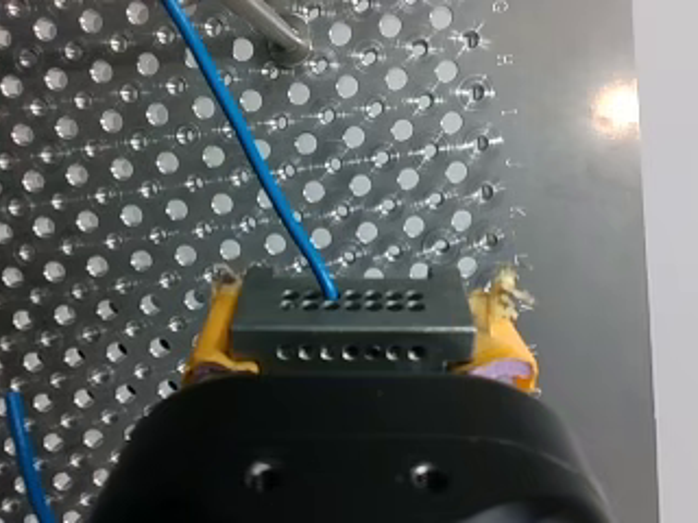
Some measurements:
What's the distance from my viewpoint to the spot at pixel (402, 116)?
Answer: 0.266 m
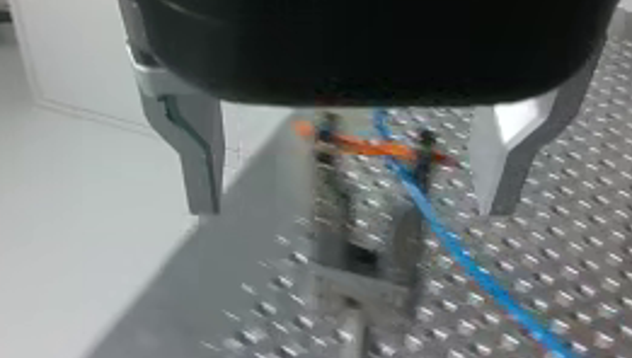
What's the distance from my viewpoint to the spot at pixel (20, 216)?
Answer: 1.434 m
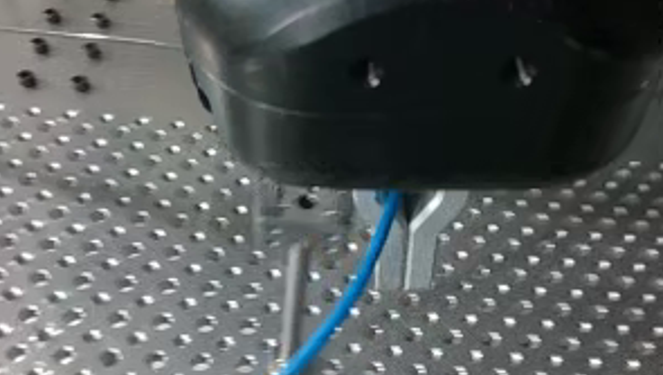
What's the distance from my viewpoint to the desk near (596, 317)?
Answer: 0.352 m
